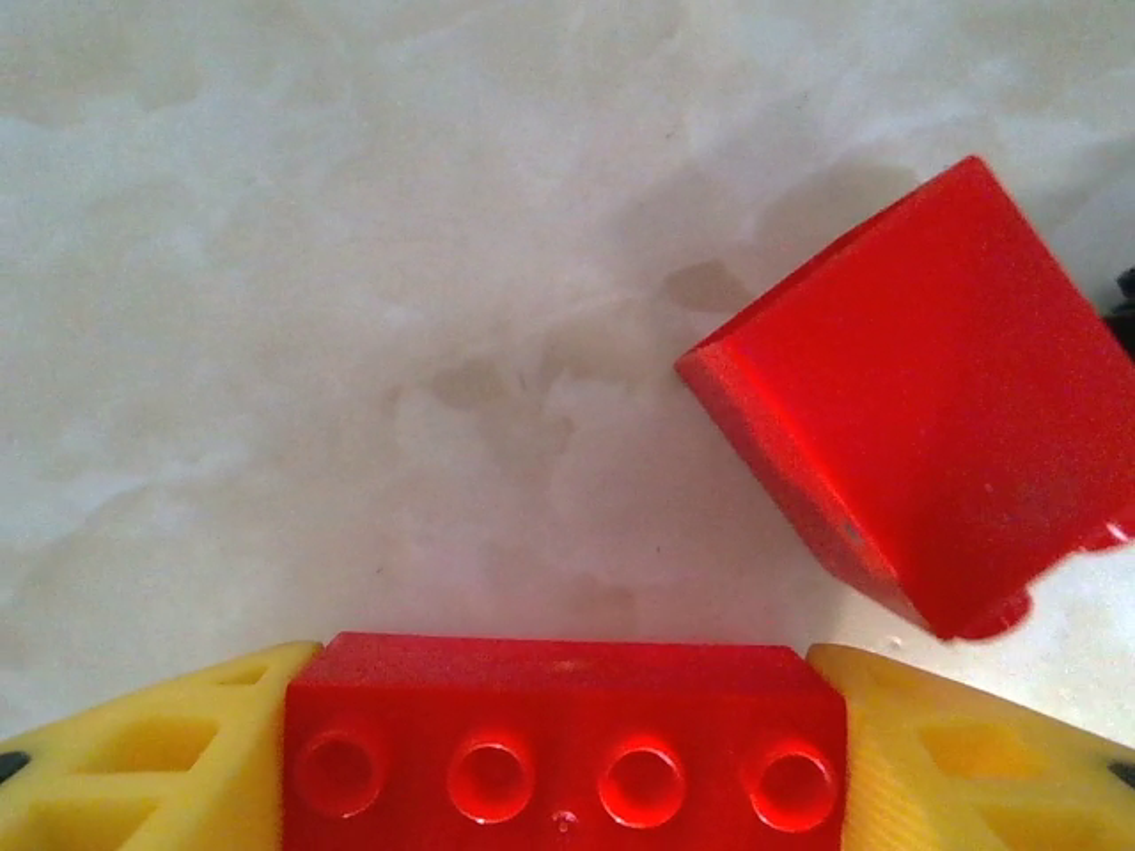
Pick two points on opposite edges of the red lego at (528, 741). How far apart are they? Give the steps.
True size ≈ 5.4 cm
Endpoints: (284, 741), (845, 741)
Size in pixels = 845 − 284 = 561 px
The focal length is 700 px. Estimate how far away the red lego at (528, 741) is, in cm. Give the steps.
Distance = focal length × true size ÷ size in pixels = 700 × 5.4 ÷ 561 = 6.7 cm
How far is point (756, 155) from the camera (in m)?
0.099
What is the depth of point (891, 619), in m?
0.101
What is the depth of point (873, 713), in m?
0.072
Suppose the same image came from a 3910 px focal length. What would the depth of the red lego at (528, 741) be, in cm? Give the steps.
Distance = focal length × true size ÷ size in pixels = 3910 × 5.4 ÷ 561 = 37.6 cm
